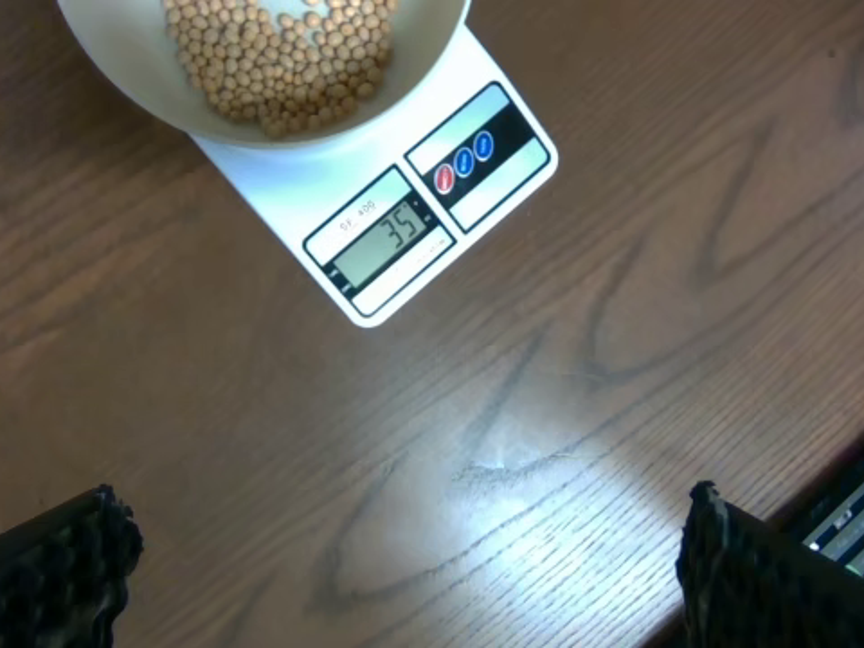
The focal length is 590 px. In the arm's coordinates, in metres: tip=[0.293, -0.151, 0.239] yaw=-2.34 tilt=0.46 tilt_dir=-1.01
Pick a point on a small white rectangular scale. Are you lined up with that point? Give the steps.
Small white rectangular scale: at (378, 204)
Spot straight below the gripper: (362, 378)
Error right in the image ≈ 0.008 m
Error up in the image ≈ 0.097 m
Image right, in the arm's axes = (cos(yaw), sin(yaw)) = (cos(-2.34), sin(-2.34)) = (-0.696, -0.718)
Image up, in the arm's axes = (-sin(yaw), cos(yaw)) = (0.718, -0.696)
Move = error right · image right + error up · image up = 0.008 · (-0.696, -0.718) + 0.097 · (0.718, -0.696) = (0.064, -0.073) m
Goal = tip + move = (0.293, -0.151) + (0.064, -0.073) = (0.357, -0.224) m
Distance to move = √(0.064² + (-0.073)²) = 0.097 m
Lined up (within 0.02 m)? 0.097 ≥ 0.02, so no
